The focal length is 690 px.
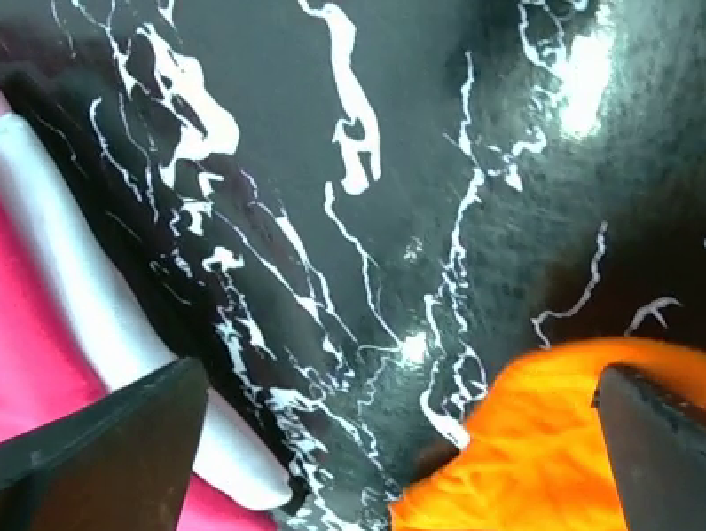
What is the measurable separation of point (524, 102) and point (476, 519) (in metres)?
0.16

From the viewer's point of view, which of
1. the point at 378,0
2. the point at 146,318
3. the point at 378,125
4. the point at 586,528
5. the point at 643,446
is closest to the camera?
the point at 643,446

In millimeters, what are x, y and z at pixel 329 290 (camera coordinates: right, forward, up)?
(-7, 227, -8)

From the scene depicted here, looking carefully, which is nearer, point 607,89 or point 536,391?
point 607,89

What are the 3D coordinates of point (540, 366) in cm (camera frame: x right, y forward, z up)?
(4.7, 16.9, -2.5)

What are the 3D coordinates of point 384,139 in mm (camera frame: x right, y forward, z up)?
(8, 172, 31)

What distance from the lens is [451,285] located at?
0.19 metres

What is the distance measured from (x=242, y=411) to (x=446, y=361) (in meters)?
0.14

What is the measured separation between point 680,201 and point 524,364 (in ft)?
0.19

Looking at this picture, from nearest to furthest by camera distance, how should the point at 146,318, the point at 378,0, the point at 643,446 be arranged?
the point at 643,446, the point at 378,0, the point at 146,318

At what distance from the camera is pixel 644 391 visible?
0.12 meters

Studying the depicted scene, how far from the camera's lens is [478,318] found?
0.20m

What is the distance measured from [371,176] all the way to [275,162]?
32 mm

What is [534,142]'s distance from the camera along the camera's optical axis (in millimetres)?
149

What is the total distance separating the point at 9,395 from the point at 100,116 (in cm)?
11.0

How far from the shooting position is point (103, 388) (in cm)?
25.7

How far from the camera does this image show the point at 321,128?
0.18m

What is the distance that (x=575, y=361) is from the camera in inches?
6.27

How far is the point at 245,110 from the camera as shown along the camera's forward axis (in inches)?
7.54

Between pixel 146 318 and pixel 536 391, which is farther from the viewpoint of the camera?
pixel 146 318

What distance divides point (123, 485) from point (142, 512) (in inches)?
0.43

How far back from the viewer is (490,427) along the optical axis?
7.79 inches
